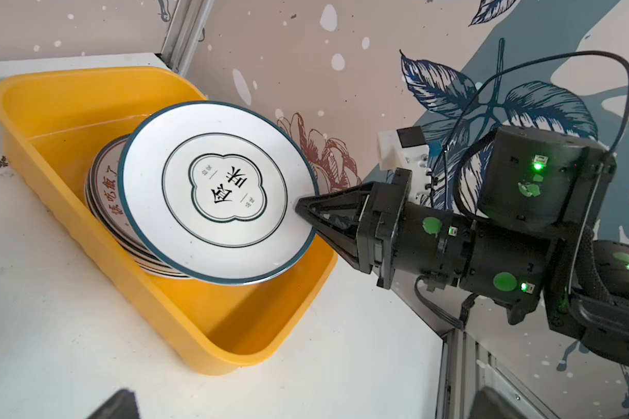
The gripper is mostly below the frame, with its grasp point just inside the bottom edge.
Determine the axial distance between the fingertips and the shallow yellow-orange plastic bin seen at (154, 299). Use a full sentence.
The forward distance from the fingertips along the gripper's axis to the shallow yellow-orange plastic bin seen at (154, 299) is 16.5 cm.
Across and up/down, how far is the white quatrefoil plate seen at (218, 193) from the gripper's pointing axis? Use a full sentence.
In the tool frame, pointing the fingers straight at the white quatrefoil plate seen at (218, 193) calls for a shift of 7.4 cm to the left and 4.5 cm down.
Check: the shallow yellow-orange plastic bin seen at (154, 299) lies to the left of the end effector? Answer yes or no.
yes
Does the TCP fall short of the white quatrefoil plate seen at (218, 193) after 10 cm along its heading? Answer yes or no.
yes
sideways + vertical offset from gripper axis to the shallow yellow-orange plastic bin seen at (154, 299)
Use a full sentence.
Aligning the claw with the shallow yellow-orange plastic bin seen at (154, 299) in the gripper's frame takes 12.1 cm to the left and 10.6 cm down.
